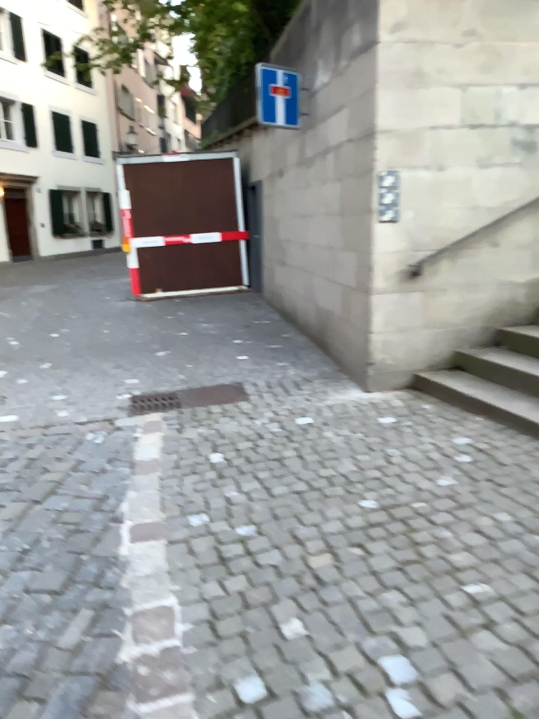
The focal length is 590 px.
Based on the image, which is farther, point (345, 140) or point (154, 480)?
point (345, 140)

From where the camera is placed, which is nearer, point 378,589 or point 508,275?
point 378,589

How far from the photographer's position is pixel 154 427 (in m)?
4.14

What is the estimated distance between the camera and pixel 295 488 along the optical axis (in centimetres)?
304

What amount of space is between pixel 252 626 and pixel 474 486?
1411mm

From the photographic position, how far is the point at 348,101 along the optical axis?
183 inches

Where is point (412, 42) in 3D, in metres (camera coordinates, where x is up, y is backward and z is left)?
(2.16, -4.13, -1.01)

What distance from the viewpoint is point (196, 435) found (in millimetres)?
3920

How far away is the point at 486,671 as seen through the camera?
1722 mm

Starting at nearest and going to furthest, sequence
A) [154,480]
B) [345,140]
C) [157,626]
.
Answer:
[157,626] < [154,480] < [345,140]

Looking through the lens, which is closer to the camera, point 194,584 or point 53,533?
point 194,584

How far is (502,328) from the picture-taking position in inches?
179

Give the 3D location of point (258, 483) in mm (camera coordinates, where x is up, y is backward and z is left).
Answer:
(-696, -3137, 53)

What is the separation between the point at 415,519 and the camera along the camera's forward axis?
2.62m

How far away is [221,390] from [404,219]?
1.99 meters

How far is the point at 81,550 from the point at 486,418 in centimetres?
256

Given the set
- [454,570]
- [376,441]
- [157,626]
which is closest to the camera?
[157,626]

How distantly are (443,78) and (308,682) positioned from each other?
13.0ft

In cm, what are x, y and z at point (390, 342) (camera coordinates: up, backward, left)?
(7, -450, -93)

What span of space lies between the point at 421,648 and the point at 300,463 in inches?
62.1

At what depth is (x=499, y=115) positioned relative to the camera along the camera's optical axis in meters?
4.28

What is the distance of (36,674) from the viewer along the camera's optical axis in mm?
1864

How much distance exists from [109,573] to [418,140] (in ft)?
11.4
